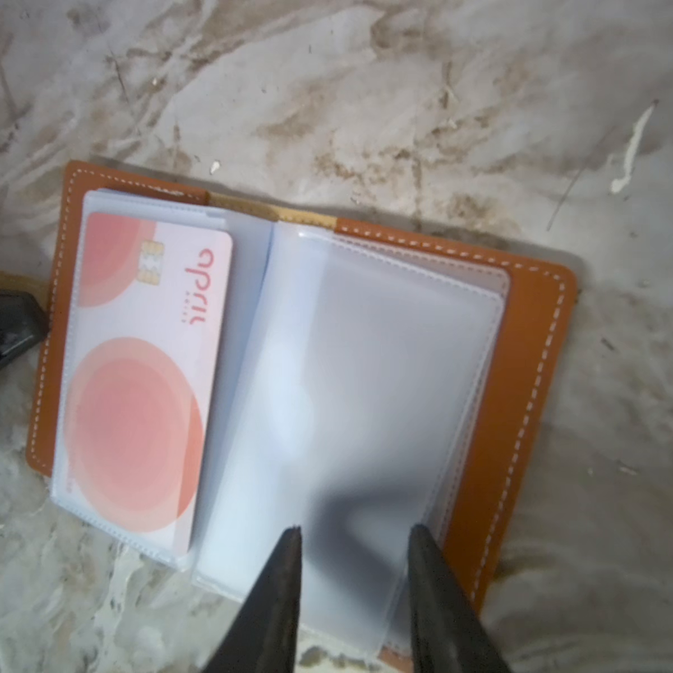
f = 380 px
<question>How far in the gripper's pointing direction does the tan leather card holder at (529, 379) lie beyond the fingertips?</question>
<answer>1.1cm.</answer>
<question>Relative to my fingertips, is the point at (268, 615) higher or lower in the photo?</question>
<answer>Lower.</answer>
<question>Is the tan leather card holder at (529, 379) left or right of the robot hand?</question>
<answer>Right.</answer>
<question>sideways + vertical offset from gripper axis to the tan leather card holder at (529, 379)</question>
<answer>4.2cm right / 3.9cm up.</answer>
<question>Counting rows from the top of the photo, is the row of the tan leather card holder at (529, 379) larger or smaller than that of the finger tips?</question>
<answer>Smaller.</answer>
